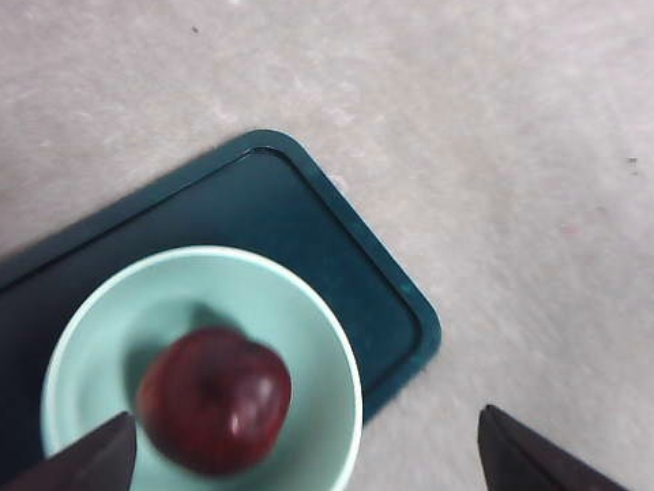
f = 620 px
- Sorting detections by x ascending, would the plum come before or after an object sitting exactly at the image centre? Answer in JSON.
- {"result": "before"}
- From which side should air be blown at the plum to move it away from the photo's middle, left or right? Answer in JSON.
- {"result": "right"}
